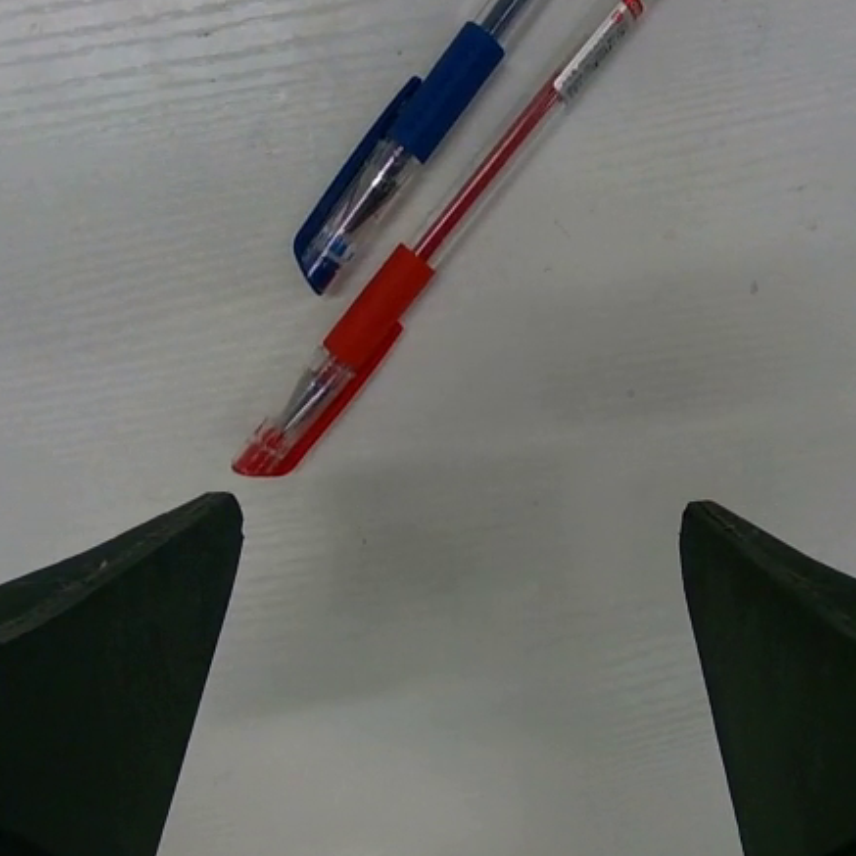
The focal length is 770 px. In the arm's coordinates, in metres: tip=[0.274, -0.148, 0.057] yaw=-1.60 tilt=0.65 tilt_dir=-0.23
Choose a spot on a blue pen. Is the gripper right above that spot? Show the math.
Blue pen: at (435, 108)
Where the gripper would land: (436, 452)
Gap right in the picture ~ 0.000 m
Gap up in the picture ~ 0.078 m
Picture right, in the arm's axes = (cos(yaw), sin(yaw)) = (cos(-1.60), sin(-1.60)) = (-0.029, -1.000)
Picture up, in the arm's axes = (-sin(yaw), cos(yaw)) = (1.000, -0.029)
Move = gap right * picture right + gap up * picture up = 0.000 * (-0.029, -1.000) + 0.078 * (1.000, -0.029) = (0.078, -0.002) m
New position = tip + move = (0.274, -0.148) + (0.078, -0.002) = (0.352, -0.150) m
Distance to move = sqrt(0.078**2 + (-0.002)**2) = 0.078 m
Lined up (within 0.02 m)? 0.078 >= 0.02, so no
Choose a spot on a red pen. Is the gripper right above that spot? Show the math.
Red pen: at (435, 237)
Where the gripper would land: (436, 452)
Gap right in the picture ~ -0.001 m
Gap up in the picture ~ 0.052 m
Picture right, in the arm's axes = (cos(yaw), sin(yaw)) = (cos(-1.60), sin(-1.60)) = (-0.029, -1.000)
Picture up, in the arm's axes = (-sin(yaw), cos(yaw)) = (1.000, -0.029)
Move = gap right * picture right + gap up * picture up = -0.001 * (-0.029, -1.000) + 0.052 * (1.000, -0.029) = (0.052, -0.001) m
New position = tip + move = (0.274, -0.148) + (0.052, -0.001) = (0.326, -0.149) m
Distance to move = sqrt(0.052**2 + (-0.001)**2) = 0.052 m
Lined up (within 0.02 m)? 0.052 >= 0.02, so no
